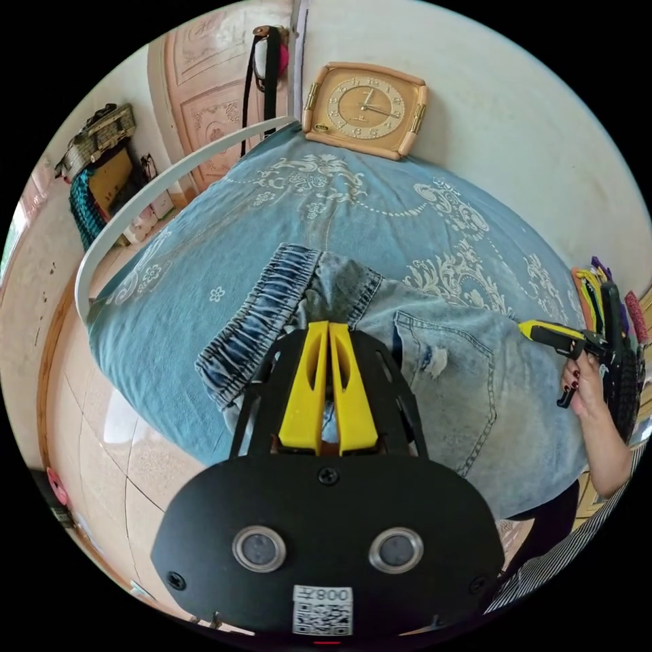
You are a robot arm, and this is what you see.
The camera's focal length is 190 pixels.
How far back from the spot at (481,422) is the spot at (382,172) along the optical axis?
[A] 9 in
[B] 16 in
A
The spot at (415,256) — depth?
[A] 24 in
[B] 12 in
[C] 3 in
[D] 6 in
B
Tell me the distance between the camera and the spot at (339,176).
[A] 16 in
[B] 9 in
A
